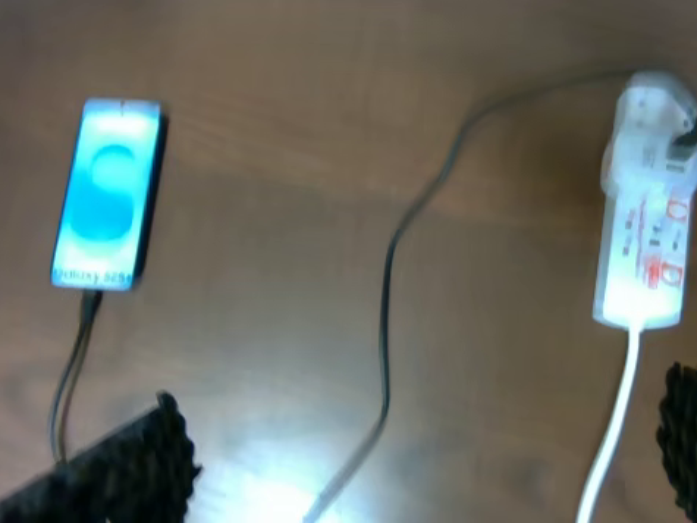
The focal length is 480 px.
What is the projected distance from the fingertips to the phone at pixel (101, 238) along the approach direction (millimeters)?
296mm

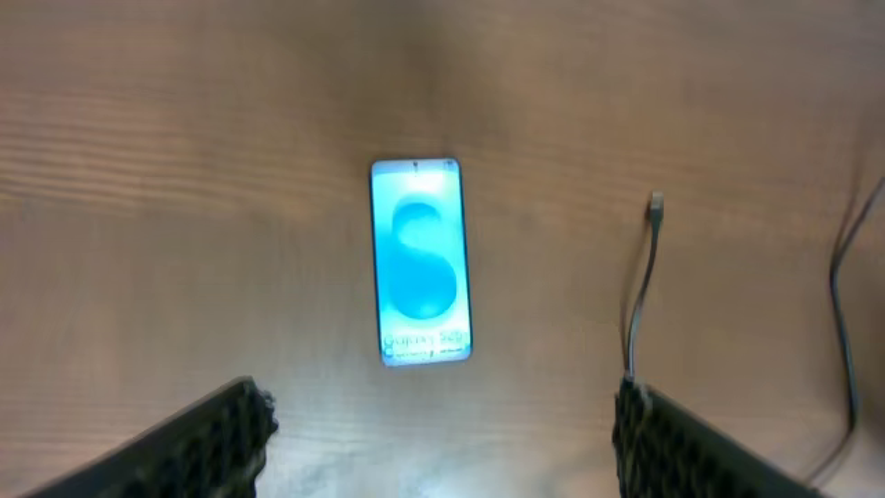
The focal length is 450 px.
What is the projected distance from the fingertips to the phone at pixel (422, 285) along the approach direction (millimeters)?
239mm

